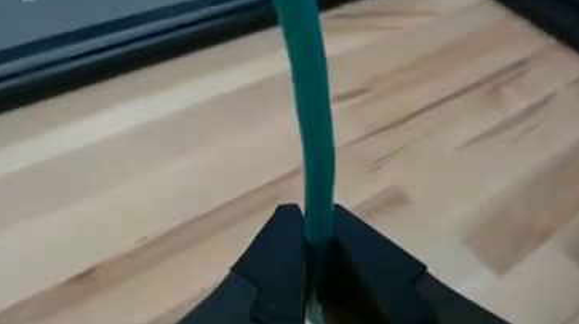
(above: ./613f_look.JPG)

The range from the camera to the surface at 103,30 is 173.4cm.
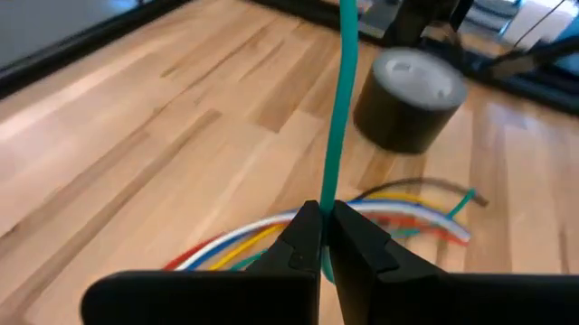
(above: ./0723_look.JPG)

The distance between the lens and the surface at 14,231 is 22.8cm.
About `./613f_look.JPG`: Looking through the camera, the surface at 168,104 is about 38.0cm away.
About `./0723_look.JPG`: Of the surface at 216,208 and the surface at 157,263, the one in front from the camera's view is the surface at 157,263.
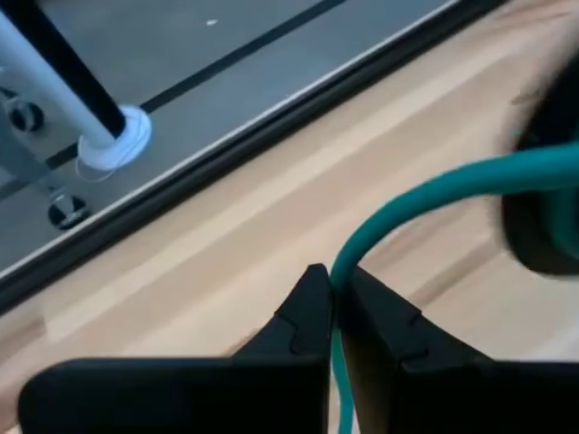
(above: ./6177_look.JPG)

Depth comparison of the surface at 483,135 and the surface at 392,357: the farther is the surface at 483,135.
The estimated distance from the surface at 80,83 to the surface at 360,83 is 123.2cm.
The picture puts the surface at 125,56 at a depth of 182.8cm.
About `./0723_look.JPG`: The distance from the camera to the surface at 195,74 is 38.2cm.
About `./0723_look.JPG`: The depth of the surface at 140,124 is 31.4cm.
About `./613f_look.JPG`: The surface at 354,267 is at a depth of 7.7cm.
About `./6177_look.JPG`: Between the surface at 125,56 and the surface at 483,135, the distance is 188.3cm.
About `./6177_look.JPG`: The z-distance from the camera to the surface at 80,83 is 129.9cm.
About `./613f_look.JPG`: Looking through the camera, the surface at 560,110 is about 45.2cm away.
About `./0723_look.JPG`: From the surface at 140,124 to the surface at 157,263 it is 16.0cm.
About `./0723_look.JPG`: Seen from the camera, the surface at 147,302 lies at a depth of 3.5cm.
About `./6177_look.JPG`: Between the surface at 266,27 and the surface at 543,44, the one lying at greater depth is the surface at 266,27.
